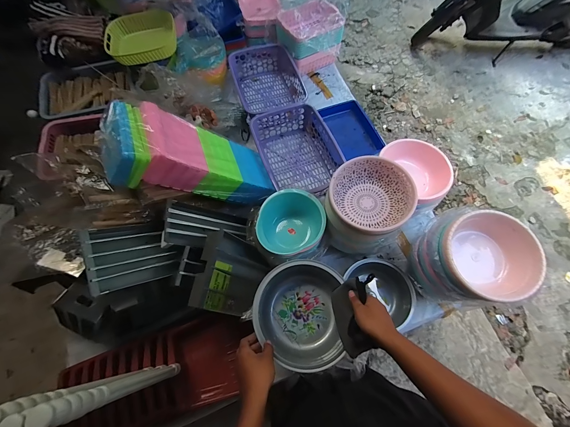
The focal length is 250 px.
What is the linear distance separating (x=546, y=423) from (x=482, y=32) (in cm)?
246.4

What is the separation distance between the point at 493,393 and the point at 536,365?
25.7 cm

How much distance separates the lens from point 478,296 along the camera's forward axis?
25.55 inches

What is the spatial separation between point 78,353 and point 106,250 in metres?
0.486

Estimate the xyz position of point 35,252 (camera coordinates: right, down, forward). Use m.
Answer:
(-0.667, 0.104, 0.662)

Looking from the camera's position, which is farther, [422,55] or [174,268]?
[422,55]

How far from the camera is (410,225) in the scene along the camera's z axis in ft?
3.360

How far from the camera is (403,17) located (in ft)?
7.093

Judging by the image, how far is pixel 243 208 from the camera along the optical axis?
106.4 cm

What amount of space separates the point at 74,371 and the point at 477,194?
207.6 centimetres

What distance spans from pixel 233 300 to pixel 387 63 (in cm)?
210.9

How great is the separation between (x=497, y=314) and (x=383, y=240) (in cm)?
98.3

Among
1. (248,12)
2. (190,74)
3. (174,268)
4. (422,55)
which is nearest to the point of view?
(174,268)

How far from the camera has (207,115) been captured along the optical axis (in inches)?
35.81

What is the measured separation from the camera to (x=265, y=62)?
1.322 metres

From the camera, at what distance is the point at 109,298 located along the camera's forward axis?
2.093 ft

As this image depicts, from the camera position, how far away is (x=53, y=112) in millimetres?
1096

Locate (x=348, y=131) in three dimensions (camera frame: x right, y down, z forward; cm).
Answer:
(30.7, -40.1, 120.7)

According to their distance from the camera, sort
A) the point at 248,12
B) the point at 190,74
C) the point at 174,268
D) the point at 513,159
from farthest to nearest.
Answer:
1. the point at 513,159
2. the point at 248,12
3. the point at 190,74
4. the point at 174,268

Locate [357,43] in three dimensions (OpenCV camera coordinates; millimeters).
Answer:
(598, -1405, 2048)

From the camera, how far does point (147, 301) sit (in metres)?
0.798

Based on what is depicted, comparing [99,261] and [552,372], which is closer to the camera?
[99,261]

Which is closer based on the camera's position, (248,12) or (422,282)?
(422,282)
